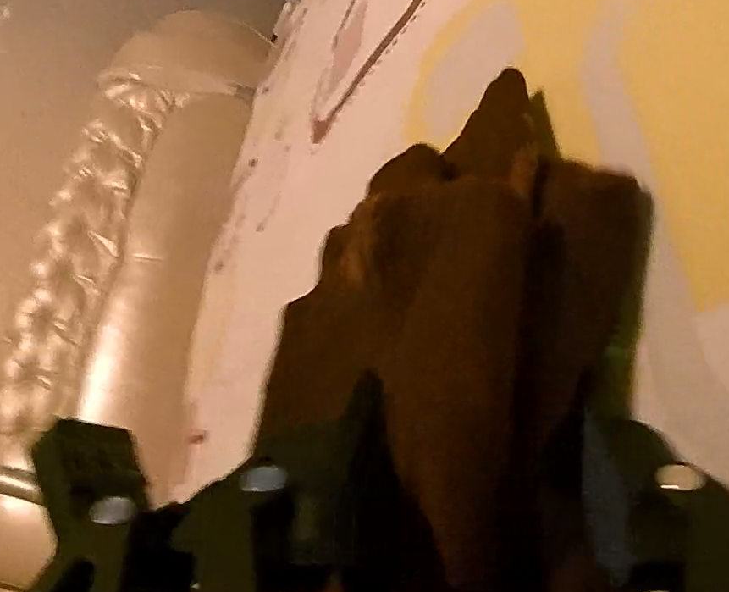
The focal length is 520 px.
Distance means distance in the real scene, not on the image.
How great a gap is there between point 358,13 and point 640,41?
464 millimetres

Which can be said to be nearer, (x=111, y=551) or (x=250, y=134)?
(x=111, y=551)

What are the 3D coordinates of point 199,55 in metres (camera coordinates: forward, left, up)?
(1.556, 0.586, 0.772)

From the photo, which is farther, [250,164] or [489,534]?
[250,164]

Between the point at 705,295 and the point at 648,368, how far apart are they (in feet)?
0.068

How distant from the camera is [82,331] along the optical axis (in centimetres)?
119.2

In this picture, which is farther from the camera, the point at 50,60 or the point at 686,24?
the point at 50,60

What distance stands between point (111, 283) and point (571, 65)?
132.7 centimetres

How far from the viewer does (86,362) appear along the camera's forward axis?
116.0 centimetres

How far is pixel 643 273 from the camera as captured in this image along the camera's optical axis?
0.106m

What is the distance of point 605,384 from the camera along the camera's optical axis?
4.28 inches

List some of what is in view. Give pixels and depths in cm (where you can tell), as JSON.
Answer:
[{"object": "brown garment", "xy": [475, 253]}, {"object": "padded headboard", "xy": [136, 211], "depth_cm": 134.3}]

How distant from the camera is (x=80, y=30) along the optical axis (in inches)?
68.53

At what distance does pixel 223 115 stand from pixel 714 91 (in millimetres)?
1577

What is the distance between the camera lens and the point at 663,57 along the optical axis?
0.109 meters

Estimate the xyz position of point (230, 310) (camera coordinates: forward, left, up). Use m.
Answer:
(0.759, 0.200, -0.023)

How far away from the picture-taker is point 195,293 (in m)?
1.273

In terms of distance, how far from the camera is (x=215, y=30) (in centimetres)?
164.5
